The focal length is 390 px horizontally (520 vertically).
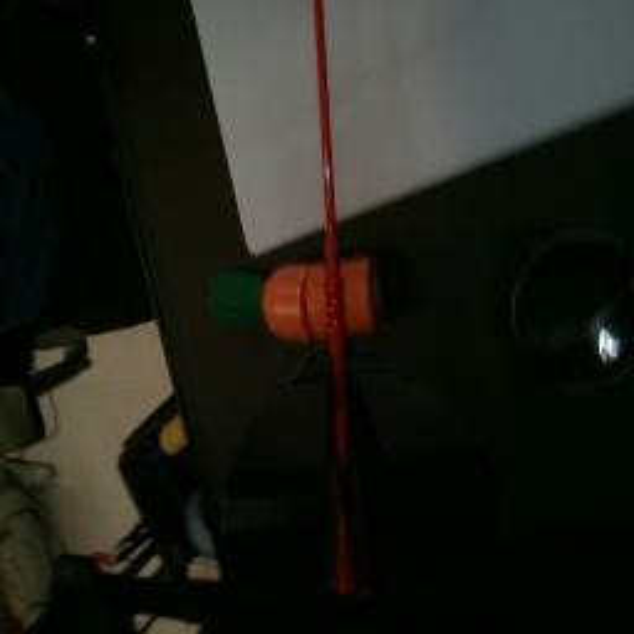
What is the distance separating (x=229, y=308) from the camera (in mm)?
292

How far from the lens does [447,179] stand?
21.4cm

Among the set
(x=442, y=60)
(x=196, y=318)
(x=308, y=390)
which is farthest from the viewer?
(x=196, y=318)

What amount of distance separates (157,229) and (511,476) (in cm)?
29.7

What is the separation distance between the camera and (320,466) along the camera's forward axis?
75 mm

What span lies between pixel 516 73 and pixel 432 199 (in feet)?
0.197

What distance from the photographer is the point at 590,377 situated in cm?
20.0

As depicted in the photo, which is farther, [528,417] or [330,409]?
[528,417]

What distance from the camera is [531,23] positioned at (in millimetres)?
179

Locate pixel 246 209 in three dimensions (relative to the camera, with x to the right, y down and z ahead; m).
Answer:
(-0.052, -0.058, 0.276)

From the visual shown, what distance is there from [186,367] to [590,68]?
1.050 feet

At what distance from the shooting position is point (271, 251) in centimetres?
27.5

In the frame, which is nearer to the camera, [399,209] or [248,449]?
[248,449]

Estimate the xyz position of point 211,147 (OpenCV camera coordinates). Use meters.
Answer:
(-0.078, -0.092, 0.278)

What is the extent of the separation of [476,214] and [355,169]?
2.89 inches

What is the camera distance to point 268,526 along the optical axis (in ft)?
0.229

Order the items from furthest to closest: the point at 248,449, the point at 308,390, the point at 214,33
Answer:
the point at 214,33
the point at 308,390
the point at 248,449

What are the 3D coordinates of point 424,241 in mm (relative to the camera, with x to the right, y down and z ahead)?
(62, -34, 227)

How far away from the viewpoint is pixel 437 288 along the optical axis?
0.230m

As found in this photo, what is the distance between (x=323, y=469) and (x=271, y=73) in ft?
0.717

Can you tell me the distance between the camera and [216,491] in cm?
36.4

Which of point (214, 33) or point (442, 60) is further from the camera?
point (214, 33)

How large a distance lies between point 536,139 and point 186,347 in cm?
28.3
